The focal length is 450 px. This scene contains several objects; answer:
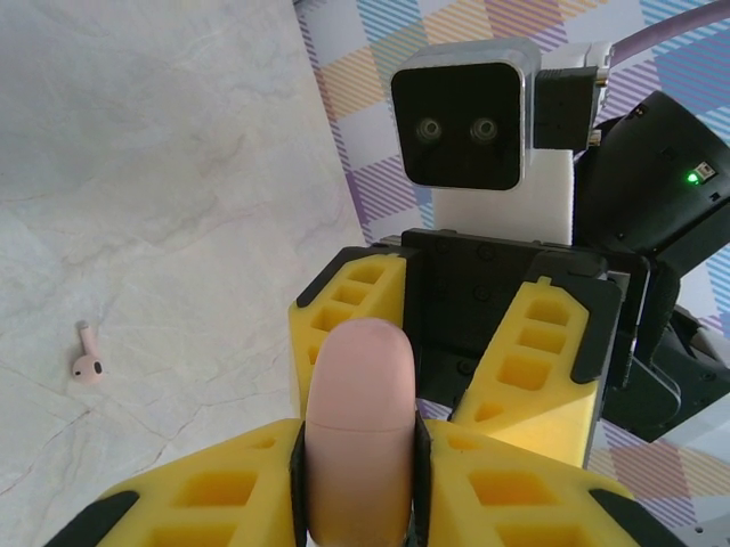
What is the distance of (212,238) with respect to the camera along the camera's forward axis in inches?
14.36

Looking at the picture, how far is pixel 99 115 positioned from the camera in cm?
29.3

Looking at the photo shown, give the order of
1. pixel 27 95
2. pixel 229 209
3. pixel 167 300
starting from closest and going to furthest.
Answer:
pixel 27 95
pixel 167 300
pixel 229 209

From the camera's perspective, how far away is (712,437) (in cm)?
23.9

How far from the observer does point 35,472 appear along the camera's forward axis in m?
0.208

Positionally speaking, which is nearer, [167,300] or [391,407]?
[391,407]

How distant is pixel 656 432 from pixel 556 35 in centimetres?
56.9

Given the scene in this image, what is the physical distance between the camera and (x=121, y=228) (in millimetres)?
286

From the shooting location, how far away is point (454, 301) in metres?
0.167

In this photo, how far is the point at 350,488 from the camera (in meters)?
0.077

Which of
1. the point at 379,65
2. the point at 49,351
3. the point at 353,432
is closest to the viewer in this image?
the point at 353,432

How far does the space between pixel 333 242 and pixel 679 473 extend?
2.003 ft

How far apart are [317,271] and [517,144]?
0.392 meters

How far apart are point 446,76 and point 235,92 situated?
0.373m

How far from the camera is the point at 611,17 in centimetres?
58.3

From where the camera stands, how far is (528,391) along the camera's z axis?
0.321ft

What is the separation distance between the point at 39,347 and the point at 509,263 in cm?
22.8

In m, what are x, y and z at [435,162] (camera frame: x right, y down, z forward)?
(0.026, -0.038, 0.151)

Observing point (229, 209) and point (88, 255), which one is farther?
point (229, 209)

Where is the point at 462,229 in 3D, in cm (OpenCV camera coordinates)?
(4.1, -1.8, 17.8)

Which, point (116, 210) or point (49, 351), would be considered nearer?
point (49, 351)

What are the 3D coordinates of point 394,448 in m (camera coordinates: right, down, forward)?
(0.006, 0.030, 0.077)

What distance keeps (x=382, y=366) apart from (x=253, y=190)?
15.10 inches
